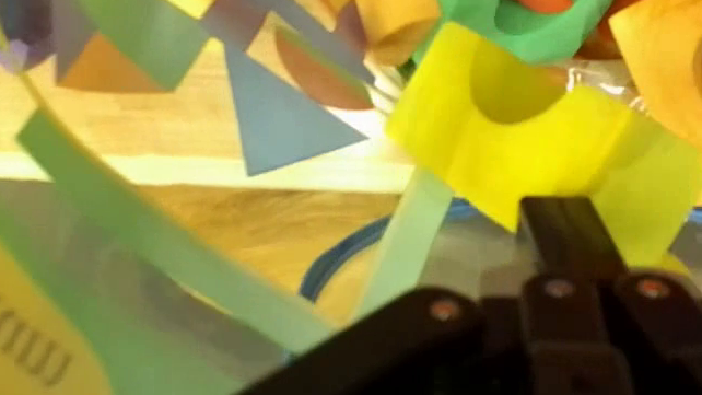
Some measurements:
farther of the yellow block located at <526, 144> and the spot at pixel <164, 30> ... spot at pixel <164, 30>
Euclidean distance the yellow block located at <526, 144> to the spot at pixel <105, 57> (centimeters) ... 10.4
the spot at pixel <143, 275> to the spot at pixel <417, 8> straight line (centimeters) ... 14.0
